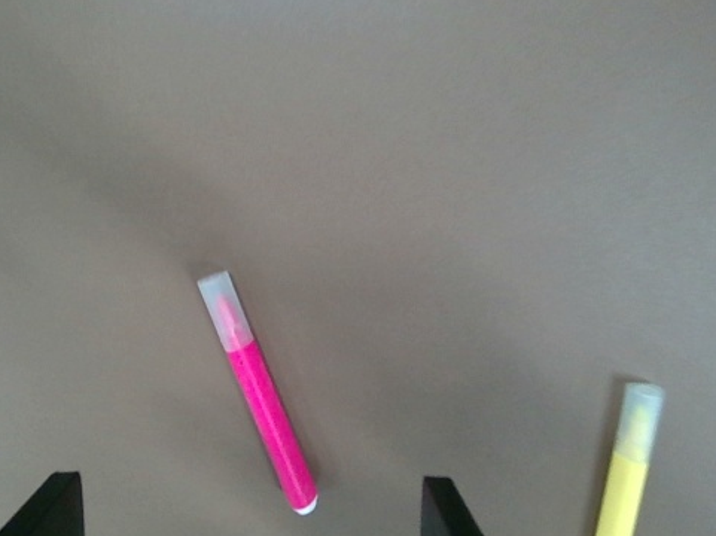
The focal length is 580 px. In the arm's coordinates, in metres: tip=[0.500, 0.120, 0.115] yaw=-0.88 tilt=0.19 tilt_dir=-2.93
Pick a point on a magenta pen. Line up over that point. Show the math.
Magenta pen: at (258, 393)
Where the gripper would land: (291, 339)
Error right in the image ≈ -0.014 m
Error up in the image ≈ -0.022 m
Image right, in the arm's axes = (cos(yaw), sin(yaw)) = (cos(-0.88), sin(-0.88)) = (0.637, -0.771)
Image up, in the arm's axes = (-sin(yaw), cos(yaw)) = (0.771, 0.637)
Move = error right · image right + error up · image up = -0.014 · (0.637, -0.771) + (-0.022) · (0.771, 0.637) = (-0.026, -0.003) m
Goal = tip + move = (0.500, 0.120) + (-0.026, -0.003) = (0.474, 0.117) m
Length of the move = √((-0.026)² + (-0.003)²) = 0.026 m
Lined up to begin with (within 0.02 m)? 0.026 ≥ 0.02, so no
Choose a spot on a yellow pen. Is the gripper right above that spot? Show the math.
Yellow pen: at (619, 502)
Where the gripper would land: (291, 339)
Error right in the image ≈ 0.157 m
Error up in the image ≈ -0.078 m
Image right, in the arm's axes = (cos(yaw), sin(yaw)) = (cos(-0.88), sin(-0.88)) = (0.637, -0.771)
Image up, in the arm's axes = (-sin(yaw), cos(yaw)) = (0.771, 0.637)
Move = error right · image right + error up · image up = 0.157 · (0.637, -0.771) + (-0.078) · (0.771, 0.637) = (0.040, -0.171) m
Goal = tip + move = (0.500, 0.120) + (0.040, -0.171) = (0.540, -0.051) m
Length of the move = √(0.040² + (-0.171)²) = 0.176 m
Lined up (within 0.02 m)? 0.176 ≥ 0.02, so no
